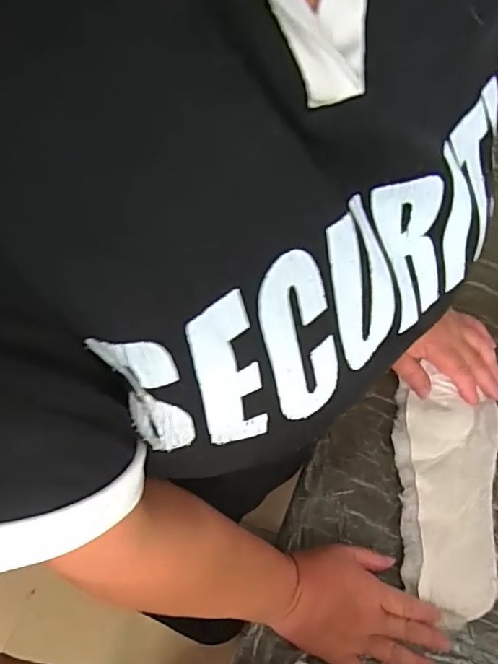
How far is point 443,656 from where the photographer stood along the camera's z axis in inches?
15.70

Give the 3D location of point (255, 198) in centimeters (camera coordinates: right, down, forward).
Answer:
(0.2, -3.9, 20.7)

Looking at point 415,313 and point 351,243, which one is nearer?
point 351,243

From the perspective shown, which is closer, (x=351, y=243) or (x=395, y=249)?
(x=351, y=243)

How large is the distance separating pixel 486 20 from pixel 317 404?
177 millimetres

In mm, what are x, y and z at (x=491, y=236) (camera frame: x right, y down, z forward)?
(283, -90, 687)

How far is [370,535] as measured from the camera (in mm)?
464

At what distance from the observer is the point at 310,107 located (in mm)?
210

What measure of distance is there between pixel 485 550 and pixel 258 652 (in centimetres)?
21.9

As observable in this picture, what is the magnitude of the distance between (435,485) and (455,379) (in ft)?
0.378

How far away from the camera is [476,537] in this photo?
44.4 centimetres

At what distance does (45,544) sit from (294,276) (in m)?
0.141

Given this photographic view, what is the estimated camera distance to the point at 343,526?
47.0 centimetres

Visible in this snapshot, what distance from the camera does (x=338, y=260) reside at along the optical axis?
232 millimetres

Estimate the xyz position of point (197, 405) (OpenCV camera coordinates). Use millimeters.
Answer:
(-19, 32, 206)

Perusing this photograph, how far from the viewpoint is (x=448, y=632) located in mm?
409

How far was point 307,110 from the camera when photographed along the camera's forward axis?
0.689ft

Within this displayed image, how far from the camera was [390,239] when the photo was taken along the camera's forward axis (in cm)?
26.7

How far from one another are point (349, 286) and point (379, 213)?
0.036m
